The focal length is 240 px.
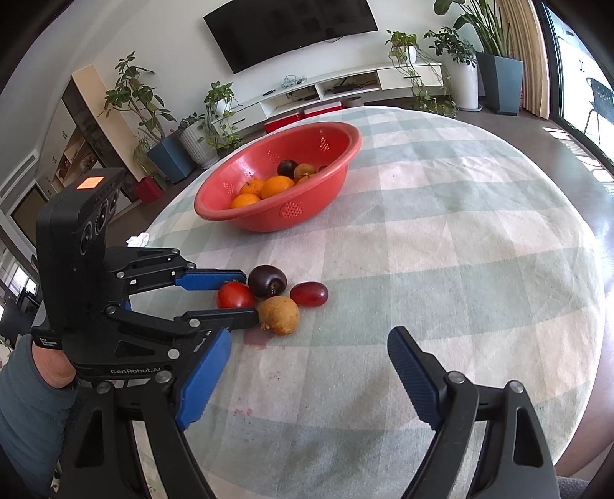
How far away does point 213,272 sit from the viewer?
0.598ft

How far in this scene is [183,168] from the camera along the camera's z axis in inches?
83.25

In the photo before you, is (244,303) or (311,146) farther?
(311,146)

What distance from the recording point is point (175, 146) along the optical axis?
1.925 metres

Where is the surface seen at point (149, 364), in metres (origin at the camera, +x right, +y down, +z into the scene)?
(-0.086, 0.053, 0.097)

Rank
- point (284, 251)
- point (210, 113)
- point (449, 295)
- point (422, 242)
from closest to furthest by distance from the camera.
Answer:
point (449, 295)
point (422, 242)
point (284, 251)
point (210, 113)

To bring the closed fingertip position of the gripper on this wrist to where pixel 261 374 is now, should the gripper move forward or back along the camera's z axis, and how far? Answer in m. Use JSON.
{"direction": "forward", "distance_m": 0.020}

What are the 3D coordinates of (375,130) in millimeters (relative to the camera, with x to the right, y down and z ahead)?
(110, -223, 328)

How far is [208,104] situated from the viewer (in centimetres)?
163.0

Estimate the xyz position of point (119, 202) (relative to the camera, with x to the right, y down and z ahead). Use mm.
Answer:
(-2830, -949, 2584)

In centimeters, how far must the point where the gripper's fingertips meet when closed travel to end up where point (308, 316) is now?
3.7

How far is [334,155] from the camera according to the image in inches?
10.39

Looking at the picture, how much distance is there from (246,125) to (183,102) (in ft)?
2.867

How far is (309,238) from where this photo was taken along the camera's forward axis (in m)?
0.216

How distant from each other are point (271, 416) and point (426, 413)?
10.0 cm

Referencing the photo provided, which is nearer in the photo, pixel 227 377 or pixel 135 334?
pixel 135 334

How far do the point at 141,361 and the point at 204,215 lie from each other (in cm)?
14.2

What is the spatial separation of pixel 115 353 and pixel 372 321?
16.0cm

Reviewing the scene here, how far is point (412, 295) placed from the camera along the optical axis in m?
0.146

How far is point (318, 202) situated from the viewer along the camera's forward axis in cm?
20.5

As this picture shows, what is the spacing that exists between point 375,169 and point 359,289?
162mm

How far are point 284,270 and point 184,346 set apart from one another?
0.352 ft

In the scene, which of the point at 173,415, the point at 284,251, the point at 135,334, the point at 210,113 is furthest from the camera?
the point at 210,113

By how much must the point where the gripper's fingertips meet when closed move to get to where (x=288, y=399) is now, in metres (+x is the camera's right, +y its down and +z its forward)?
(-0.013, 0.048, 0.002)

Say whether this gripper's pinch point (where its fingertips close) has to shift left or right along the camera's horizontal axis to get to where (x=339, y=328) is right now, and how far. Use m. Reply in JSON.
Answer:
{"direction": "right", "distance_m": 0.019}

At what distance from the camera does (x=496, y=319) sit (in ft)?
0.364
